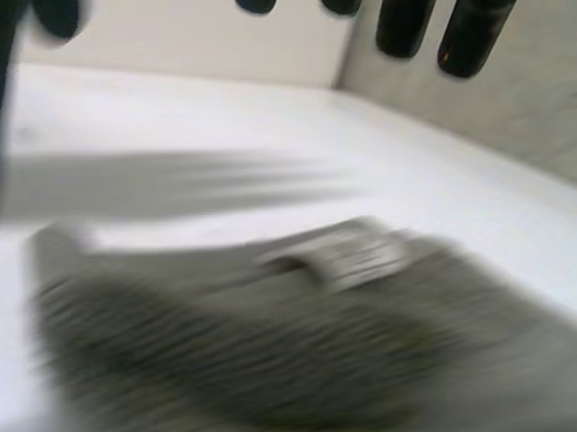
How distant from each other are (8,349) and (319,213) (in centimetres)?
21.0

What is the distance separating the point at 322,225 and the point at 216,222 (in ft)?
0.23

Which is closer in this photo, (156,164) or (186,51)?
(156,164)

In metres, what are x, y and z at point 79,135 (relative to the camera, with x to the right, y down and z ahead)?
(-0.151, -0.058, 0.375)

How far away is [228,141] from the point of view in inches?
17.52

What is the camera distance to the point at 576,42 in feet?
2.07

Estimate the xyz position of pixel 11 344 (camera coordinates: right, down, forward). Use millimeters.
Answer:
(-96, 45, 180)

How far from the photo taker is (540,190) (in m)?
0.58

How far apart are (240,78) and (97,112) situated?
0.34m

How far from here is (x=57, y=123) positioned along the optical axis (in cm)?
39.1

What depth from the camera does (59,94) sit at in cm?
46.5

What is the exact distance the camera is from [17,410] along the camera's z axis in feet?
0.52

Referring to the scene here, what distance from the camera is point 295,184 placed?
38.5cm

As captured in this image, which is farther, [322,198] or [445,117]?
[445,117]

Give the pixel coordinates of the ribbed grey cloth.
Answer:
(355, 384)

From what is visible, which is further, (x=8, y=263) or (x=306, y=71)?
(x=306, y=71)

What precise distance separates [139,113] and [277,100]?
24.3cm

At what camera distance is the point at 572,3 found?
2.064 feet
